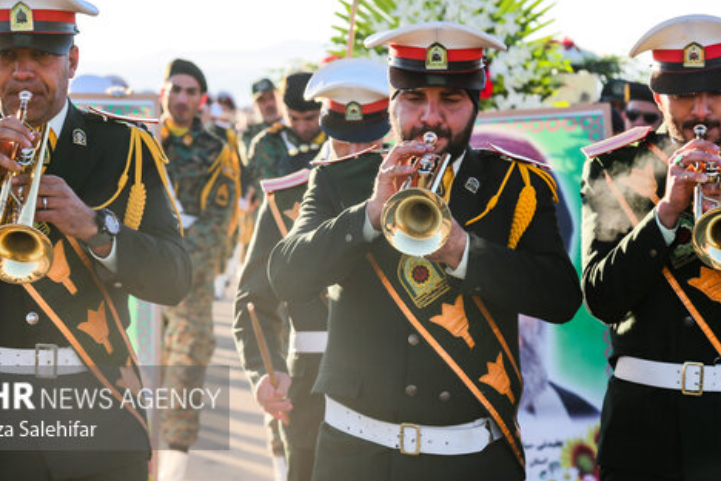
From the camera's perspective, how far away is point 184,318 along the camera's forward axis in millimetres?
8326

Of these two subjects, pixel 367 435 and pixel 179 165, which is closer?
pixel 367 435

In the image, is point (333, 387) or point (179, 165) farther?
point (179, 165)

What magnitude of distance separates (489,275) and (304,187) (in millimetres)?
1935

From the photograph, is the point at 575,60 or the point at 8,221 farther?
the point at 575,60

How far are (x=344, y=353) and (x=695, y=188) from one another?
1.18 meters

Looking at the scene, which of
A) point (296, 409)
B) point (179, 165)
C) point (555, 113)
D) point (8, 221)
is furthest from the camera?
point (179, 165)

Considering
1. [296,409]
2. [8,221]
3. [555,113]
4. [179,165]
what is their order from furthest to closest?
1. [179,165]
2. [555,113]
3. [296,409]
4. [8,221]

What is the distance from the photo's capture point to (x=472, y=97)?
391 cm

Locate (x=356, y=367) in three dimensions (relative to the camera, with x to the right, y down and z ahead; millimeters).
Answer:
(-12, 383, 3817)

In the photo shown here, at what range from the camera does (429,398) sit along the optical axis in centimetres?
374

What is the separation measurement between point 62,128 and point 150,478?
1.21 metres

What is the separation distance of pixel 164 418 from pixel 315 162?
13.4ft

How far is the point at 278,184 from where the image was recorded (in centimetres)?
544

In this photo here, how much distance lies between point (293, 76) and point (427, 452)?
196 inches

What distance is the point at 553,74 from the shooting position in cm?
697

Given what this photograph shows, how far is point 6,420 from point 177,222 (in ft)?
2.82

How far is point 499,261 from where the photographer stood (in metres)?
3.65

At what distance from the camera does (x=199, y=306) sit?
8.33 metres

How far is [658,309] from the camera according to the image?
404 centimetres

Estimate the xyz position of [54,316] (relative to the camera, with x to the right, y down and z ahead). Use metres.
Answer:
(-0.94, 0.24, 3.91)

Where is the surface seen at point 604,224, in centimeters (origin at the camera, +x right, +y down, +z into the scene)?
(82, -5, 423)

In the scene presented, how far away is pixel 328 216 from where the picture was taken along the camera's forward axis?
13.3 ft
